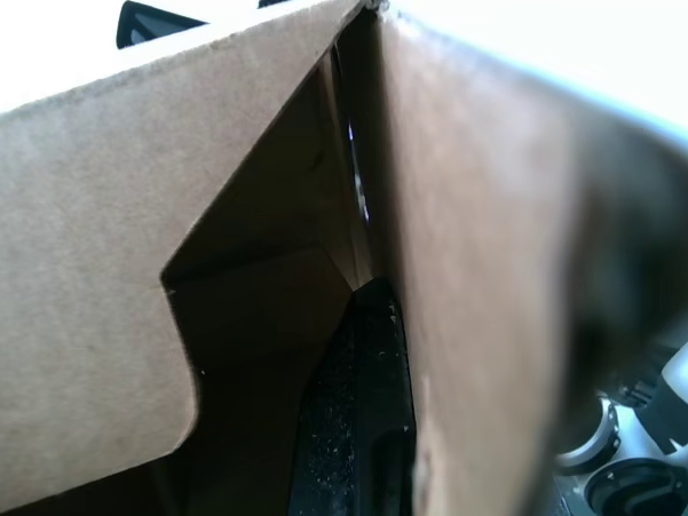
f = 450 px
Estimate the distance that separates the box at pixel (100, 211) and point (619, 422).
A: 383 millimetres B: 781 millimetres C: 188 millimetres
A: 383 millimetres
So how far away from us is point (398, 454) in this picture?
A: 34 millimetres B: 66 millimetres
B: 66 millimetres
Is the box at pixel (100, 211) at less than 37 millimetres from the camera?
A: Yes B: No
B: No
What's the camera's distance to point (157, 243)?
A: 86 millimetres B: 138 millimetres C: 53 millimetres D: 221 millimetres
C: 53 millimetres
I'd like the distance from the camera to point (54, 179).
A: 50 millimetres B: 30 millimetres
A: 50 millimetres
In three-dimensional space, how far apart are point (157, 143) and point (54, 179)?
A: 22 millimetres B: 12 millimetres C: 82 millimetres D: 43 millimetres
B: 12 millimetres
Camera distance of point (471, 195)?
A: 30 millimetres B: 134 millimetres C: 63 millimetres
C: 63 millimetres
